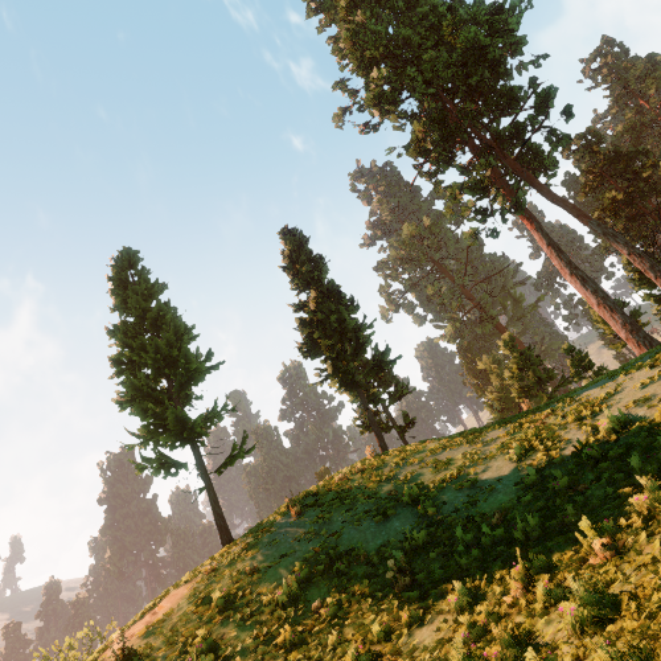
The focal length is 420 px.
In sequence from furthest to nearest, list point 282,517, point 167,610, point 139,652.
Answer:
1. point 282,517
2. point 167,610
3. point 139,652

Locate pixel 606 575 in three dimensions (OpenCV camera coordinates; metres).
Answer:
(3.69, 3.25, 5.86)

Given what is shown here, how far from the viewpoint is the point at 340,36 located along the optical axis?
3347cm

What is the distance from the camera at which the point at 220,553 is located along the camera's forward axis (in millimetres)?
16608

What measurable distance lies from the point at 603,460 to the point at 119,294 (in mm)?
21453

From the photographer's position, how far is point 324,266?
27.7 m

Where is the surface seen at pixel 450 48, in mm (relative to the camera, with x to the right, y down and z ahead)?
(8342, -19798, 28213)

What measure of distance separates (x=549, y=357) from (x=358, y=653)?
74.5 meters

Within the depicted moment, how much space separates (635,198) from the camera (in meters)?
39.1

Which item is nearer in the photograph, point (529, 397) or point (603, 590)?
point (603, 590)

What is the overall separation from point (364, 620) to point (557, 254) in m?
25.2

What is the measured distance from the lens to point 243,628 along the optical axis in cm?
1141

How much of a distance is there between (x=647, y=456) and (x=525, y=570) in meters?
3.20

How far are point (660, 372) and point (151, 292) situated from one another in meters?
21.9

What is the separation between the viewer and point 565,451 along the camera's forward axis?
11478 millimetres

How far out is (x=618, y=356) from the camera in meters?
66.9

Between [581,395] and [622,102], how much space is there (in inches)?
2528

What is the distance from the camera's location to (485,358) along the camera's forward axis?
168 ft

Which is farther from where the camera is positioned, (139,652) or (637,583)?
(139,652)

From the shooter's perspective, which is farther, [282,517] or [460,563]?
[282,517]

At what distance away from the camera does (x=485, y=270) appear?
67.4 meters

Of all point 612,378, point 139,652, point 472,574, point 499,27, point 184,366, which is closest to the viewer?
point 472,574

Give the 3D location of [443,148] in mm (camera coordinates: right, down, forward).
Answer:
(8424, -13676, 30658)
